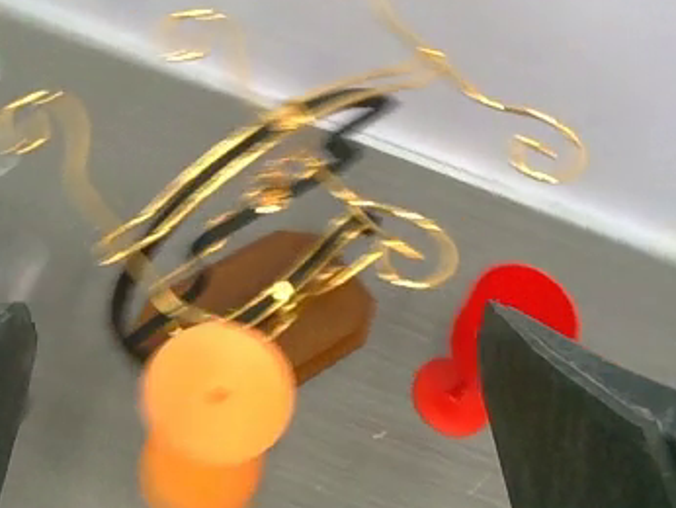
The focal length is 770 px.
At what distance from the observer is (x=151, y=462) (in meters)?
0.462

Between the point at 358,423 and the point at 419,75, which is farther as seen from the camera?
the point at 419,75

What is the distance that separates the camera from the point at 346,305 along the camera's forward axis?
718 mm

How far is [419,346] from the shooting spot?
28.63 inches

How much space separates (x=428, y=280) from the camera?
765 mm

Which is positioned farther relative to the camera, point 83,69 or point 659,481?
point 83,69

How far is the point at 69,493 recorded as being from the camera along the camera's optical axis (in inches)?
23.12

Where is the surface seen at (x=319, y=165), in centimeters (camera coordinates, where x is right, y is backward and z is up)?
(-1.4, -54.6, 6.3)

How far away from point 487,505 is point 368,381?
0.141 m

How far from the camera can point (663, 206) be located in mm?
831

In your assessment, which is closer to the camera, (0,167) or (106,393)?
(106,393)

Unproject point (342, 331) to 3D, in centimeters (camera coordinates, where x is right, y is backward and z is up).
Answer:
(0.3, -70.3, -7.0)

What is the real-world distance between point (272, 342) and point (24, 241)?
9.82 inches

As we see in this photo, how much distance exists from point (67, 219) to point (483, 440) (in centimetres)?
43.2

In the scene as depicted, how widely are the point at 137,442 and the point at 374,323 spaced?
0.796 ft

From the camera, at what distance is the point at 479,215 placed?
2.714 feet

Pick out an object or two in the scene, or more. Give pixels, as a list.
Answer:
- orange wine glass (213,397)

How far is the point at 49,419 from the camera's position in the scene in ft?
2.010
